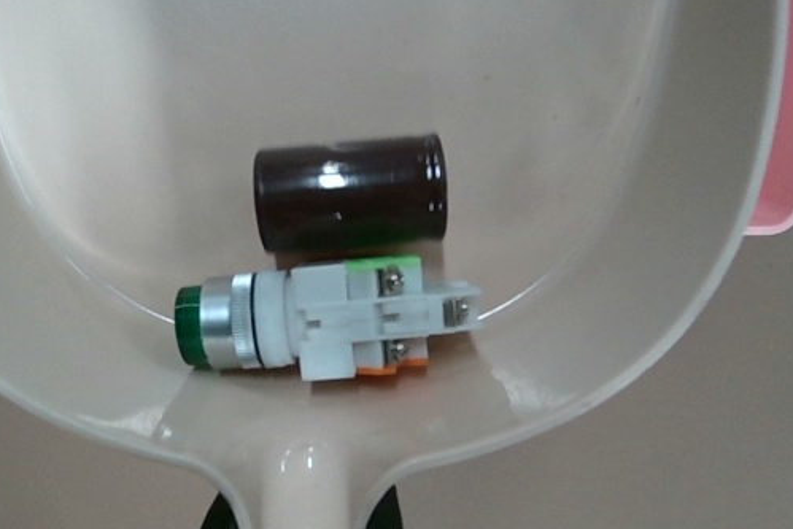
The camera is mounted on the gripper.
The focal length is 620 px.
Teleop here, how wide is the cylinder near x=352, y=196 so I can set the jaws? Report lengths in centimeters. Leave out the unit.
3.2

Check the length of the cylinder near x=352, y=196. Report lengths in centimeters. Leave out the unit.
5.6

